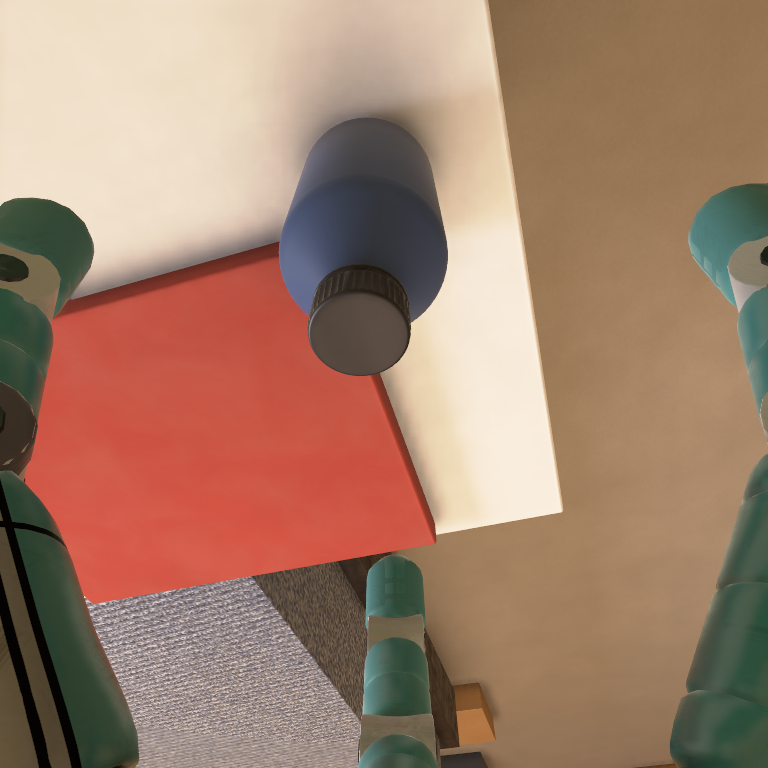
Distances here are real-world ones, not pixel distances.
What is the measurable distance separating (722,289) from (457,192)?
0.178m

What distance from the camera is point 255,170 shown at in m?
0.244

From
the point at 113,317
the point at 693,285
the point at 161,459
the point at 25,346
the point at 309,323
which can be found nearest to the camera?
the point at 25,346

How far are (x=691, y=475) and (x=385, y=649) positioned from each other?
1.493 meters

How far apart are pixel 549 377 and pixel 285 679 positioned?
2.588 feet

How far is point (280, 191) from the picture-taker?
250 mm

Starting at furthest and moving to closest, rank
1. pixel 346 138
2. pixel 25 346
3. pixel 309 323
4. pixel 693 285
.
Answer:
pixel 693 285, pixel 346 138, pixel 309 323, pixel 25 346

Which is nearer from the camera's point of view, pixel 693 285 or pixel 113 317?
pixel 113 317

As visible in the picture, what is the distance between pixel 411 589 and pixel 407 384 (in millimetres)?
176

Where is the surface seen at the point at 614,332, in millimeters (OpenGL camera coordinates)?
(464, 104, -1150)

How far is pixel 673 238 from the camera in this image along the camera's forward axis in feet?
3.367

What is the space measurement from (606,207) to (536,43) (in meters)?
0.295

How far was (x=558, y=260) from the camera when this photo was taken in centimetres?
105.3

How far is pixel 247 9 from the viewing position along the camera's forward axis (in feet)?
0.684

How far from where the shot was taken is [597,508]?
1.485 m

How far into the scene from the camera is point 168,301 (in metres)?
0.263

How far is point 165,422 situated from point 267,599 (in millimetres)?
654

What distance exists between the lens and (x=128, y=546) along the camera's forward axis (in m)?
0.377

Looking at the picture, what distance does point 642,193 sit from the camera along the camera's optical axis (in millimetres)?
976

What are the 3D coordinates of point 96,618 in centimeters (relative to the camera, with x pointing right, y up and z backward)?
(-46.0, -37.5, -91.4)

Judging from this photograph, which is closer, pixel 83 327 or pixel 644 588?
pixel 83 327

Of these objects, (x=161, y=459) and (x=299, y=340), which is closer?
(x=299, y=340)

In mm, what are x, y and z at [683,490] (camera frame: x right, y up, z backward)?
(756, -269, -1442)
